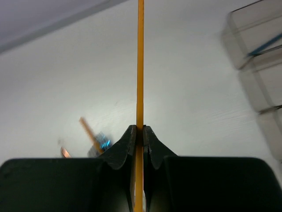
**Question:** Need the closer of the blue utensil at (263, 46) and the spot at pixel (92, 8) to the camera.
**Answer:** the blue utensil at (263, 46)

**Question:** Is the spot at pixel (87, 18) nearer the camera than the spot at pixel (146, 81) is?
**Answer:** nope

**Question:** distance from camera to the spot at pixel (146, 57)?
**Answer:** roughly 348mm

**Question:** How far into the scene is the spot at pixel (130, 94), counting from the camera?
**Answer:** roughly 341mm

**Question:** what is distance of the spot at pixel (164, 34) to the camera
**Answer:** roughly 347mm

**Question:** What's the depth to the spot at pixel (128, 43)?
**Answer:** roughly 362mm

